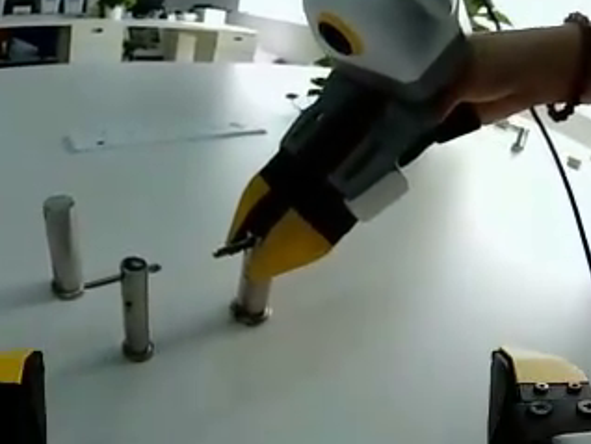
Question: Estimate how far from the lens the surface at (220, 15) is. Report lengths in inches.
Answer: approximately 140.6 inches

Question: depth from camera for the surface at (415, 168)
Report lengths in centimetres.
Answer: approximately 58.9 centimetres

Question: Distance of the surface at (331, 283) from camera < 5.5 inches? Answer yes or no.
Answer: no

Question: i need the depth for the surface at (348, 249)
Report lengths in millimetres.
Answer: approximately 346 millimetres

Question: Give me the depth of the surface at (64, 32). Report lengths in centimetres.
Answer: approximately 233.4 centimetres

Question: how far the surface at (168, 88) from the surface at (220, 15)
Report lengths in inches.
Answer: approximately 134.2 inches

